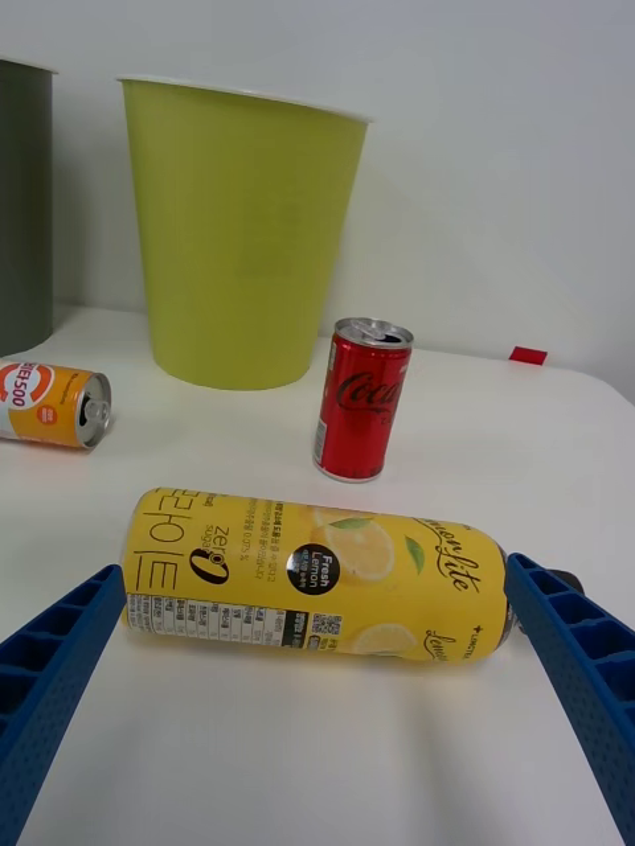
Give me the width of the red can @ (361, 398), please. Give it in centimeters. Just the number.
5.0
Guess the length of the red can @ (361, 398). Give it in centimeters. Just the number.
11.1
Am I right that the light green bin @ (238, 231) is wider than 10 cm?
yes
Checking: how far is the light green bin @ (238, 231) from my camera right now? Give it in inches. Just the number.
15.3
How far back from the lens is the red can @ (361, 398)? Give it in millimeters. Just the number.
328
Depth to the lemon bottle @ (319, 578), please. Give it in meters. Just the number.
0.210
